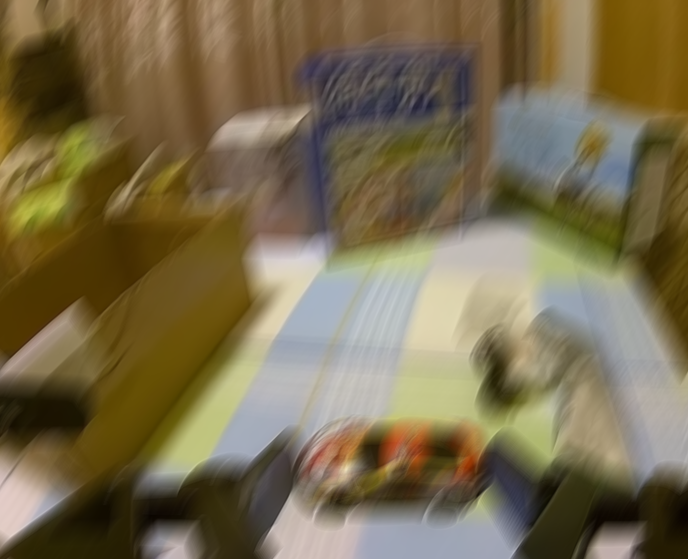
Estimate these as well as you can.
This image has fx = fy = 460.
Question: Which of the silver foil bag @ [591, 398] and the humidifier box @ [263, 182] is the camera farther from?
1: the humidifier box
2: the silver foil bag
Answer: 1: the humidifier box

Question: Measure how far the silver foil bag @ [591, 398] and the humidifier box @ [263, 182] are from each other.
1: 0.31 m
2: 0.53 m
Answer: 2: 0.53 m

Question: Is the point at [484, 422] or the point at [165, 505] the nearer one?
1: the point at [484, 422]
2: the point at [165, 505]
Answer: 2: the point at [165, 505]

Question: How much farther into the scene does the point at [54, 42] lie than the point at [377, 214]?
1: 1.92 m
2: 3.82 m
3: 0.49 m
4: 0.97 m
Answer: 4: 0.97 m

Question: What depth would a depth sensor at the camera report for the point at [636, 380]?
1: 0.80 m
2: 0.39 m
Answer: 2: 0.39 m

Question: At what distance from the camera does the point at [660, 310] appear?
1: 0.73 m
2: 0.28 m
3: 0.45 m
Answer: 1: 0.73 m

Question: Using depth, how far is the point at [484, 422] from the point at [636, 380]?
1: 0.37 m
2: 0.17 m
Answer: 2: 0.17 m

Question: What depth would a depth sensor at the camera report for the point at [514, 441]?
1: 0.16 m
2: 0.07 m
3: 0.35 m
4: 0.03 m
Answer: 3: 0.35 m

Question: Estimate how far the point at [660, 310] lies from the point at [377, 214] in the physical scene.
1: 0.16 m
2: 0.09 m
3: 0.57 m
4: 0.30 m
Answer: 3: 0.57 m

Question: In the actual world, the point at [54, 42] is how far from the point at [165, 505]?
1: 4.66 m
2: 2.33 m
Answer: 2: 2.33 m

